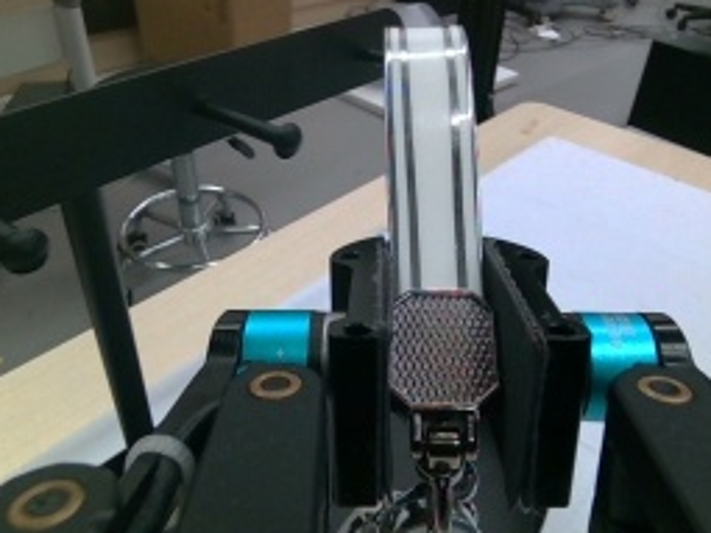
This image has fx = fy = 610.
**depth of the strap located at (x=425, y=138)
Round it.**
10cm

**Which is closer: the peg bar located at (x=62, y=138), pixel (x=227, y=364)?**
pixel (x=227, y=364)

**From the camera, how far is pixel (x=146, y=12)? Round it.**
215cm

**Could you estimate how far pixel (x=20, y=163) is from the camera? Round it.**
14cm

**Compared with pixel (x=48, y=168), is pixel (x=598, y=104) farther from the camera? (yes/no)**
yes

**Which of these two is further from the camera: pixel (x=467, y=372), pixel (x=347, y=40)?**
pixel (x=347, y=40)

